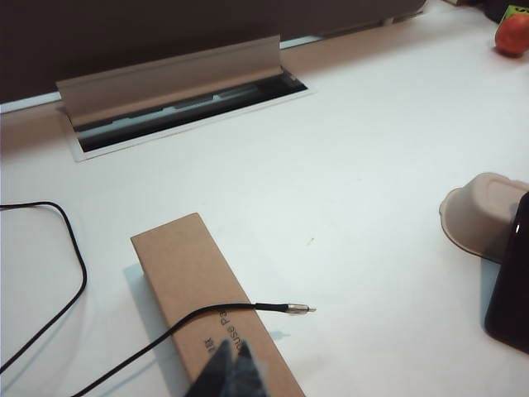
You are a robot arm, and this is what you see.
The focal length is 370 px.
**Give me the range from the camera to the black phone. Report lengths in cm.**
Its depth is about 37.3 cm.

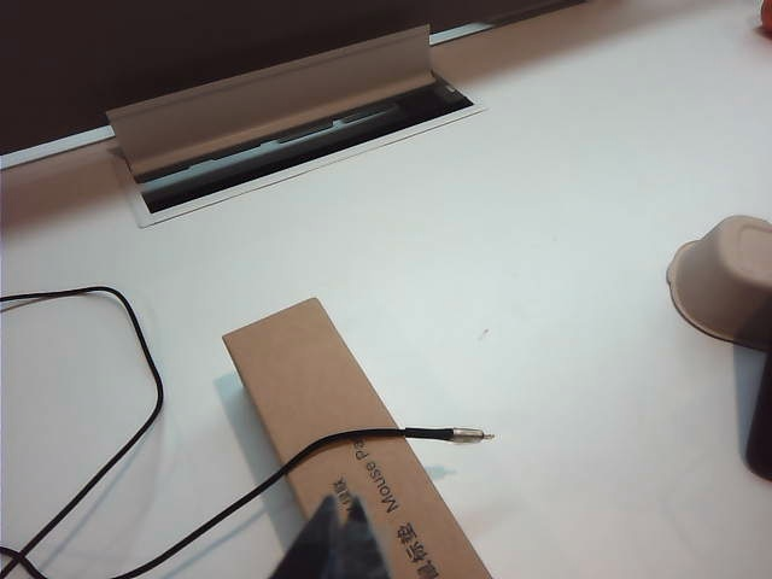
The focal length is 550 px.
**Give me the range from the camera to the brown cardboard box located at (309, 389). Report lengths in cm.**
Its depth is about 32.5 cm.

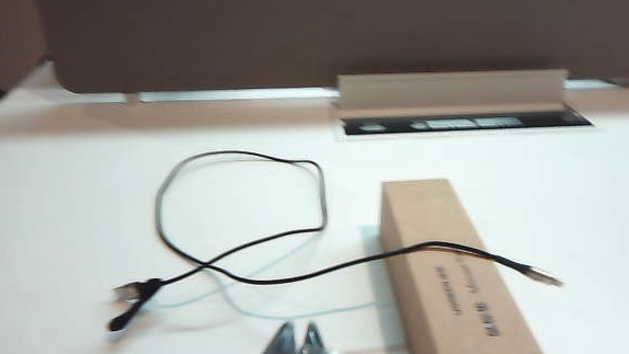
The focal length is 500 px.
**Give me the range from the camera to the brown cardboard box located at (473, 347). Report lengths in cm.**
Its depth is about 30.8 cm.

